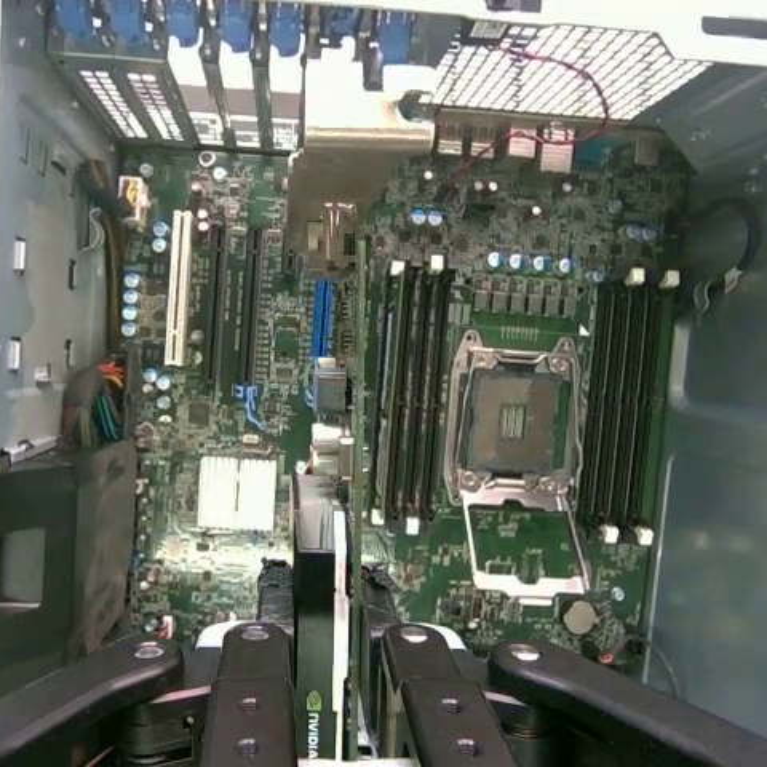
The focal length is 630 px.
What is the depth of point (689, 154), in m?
0.310
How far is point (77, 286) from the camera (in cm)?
31.1
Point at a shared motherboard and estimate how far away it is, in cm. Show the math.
Location: (505, 299)
Edge pixels: (138, 386), (662, 398)
Size in the image = √((662 − 138)² + (398 − 386)²) = 524 px
True size ≈ 30.5 cm
Distance = focal length × true size / size in the image = 630 × 30.5 / 524 = 36.7 cm
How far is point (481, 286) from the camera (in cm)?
36.3
